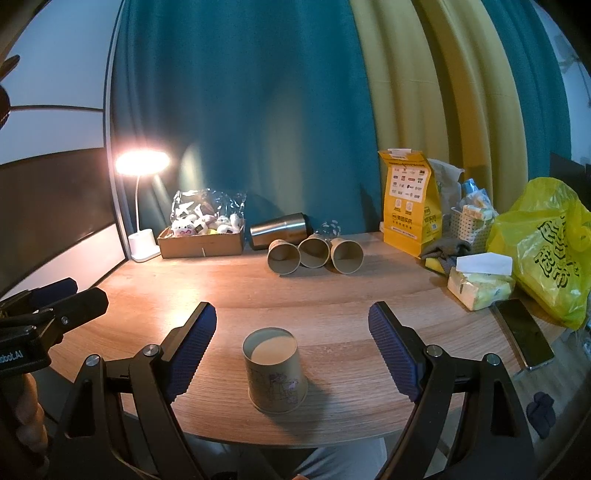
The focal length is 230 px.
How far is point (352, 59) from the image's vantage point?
52.0 centimetres

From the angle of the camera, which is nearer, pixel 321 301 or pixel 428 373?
pixel 428 373

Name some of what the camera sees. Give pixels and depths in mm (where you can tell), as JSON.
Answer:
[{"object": "steel tumbler", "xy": [279, 231], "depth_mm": 625}, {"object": "plastic bag", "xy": [547, 251]}, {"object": "wooden table", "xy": [332, 295], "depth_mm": 417}, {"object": "cardboard box", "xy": [201, 242], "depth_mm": 598}, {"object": "yellow bag", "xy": [408, 199], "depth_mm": 504}, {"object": "brown paper cup", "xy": [275, 373], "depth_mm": 184}]

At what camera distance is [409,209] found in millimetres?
504

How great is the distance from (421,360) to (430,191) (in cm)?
49.8

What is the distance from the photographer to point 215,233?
1.957 ft

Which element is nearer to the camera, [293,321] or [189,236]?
[293,321]

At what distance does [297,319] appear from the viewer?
0.363 metres

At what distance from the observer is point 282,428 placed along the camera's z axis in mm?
183

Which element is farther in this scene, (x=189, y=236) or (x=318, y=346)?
(x=189, y=236)

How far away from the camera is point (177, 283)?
0.481m

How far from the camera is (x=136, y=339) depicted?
0.974ft

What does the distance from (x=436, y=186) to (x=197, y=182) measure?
66.7 centimetres

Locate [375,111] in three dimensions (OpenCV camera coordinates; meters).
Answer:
(0.250, -0.400, 0.591)

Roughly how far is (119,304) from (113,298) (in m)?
0.040

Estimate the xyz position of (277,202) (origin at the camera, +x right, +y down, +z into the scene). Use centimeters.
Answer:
(-5.1, -12.1, 71.3)

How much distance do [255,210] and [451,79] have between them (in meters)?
0.800

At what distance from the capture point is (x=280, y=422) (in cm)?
18.9
